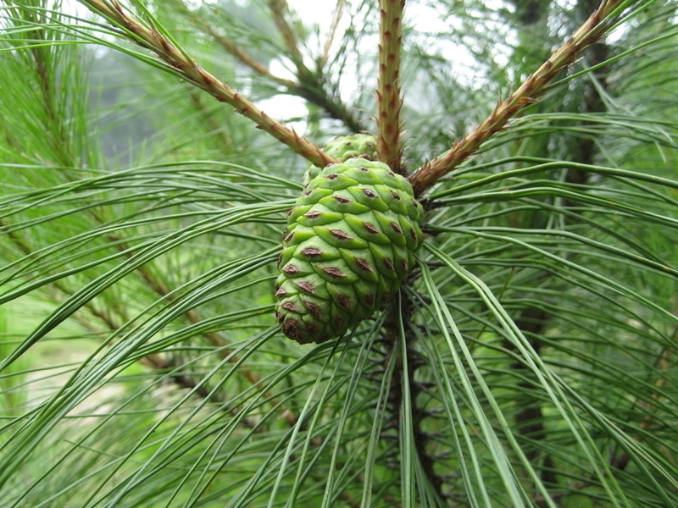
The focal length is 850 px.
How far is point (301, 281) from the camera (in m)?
0.296
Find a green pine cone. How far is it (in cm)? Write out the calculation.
Position in the image: (345, 250)
Edge pixels: (297, 341), (387, 167)
Size in pixels = √((387 - 297)² + (341 - 167)²) = 196 px
Real size ≈ 7.0 cm
Distance = focal length · real size / size in pixels = 850 · 7.0 / 196 = 30.4 cm
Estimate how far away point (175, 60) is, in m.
0.328
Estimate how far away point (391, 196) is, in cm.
31.0
